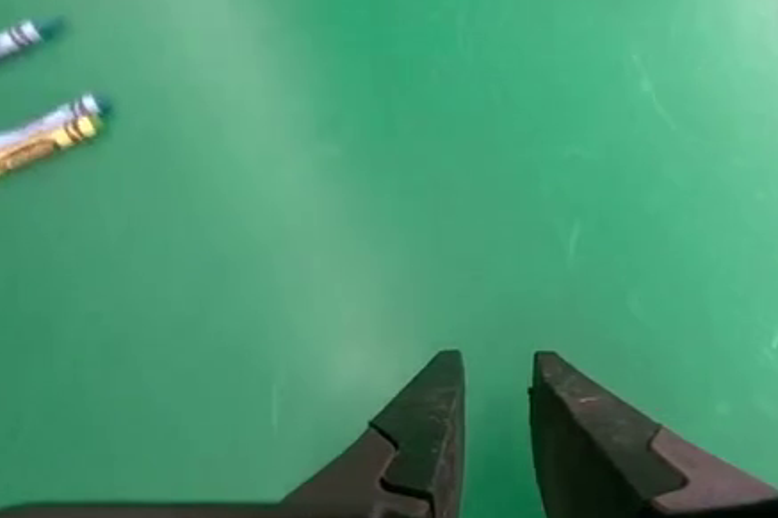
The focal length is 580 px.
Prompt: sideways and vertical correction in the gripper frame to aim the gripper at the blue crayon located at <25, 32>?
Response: 22 cm left and 7 cm up.

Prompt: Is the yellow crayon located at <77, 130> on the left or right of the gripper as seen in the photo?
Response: Left.

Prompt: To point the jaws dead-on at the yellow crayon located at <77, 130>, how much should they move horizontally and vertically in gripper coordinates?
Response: 18 cm left and 3 cm up.

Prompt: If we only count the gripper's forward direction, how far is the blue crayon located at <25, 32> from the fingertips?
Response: 21 cm.

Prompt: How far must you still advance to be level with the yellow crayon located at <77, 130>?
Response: 18 cm.

